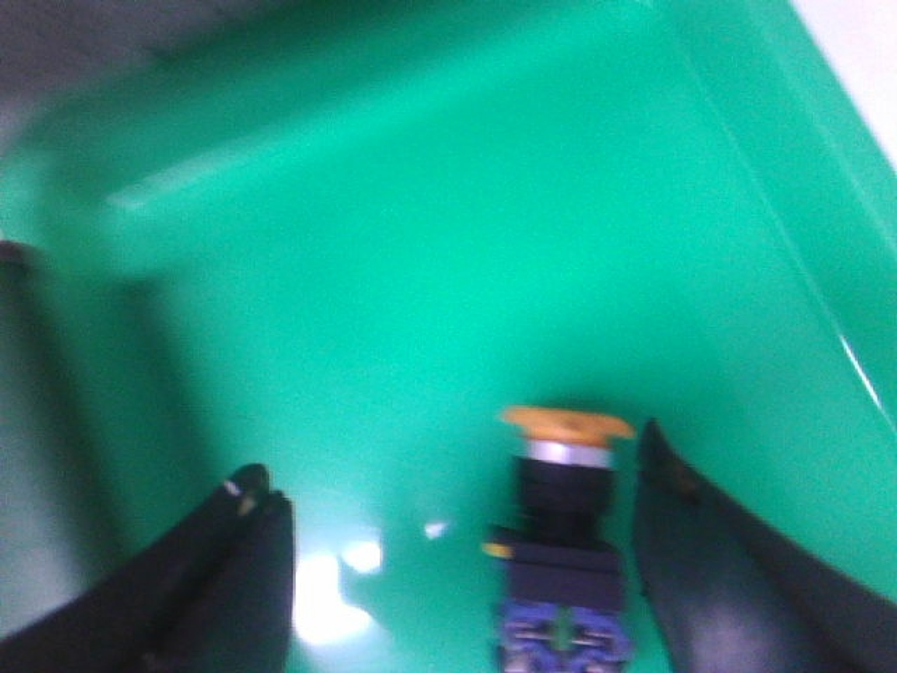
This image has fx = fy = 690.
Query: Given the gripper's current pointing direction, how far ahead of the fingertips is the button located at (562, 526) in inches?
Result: approximately 2.5 in
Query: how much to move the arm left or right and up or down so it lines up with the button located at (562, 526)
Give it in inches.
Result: right: 1.2 in and down: 2.0 in
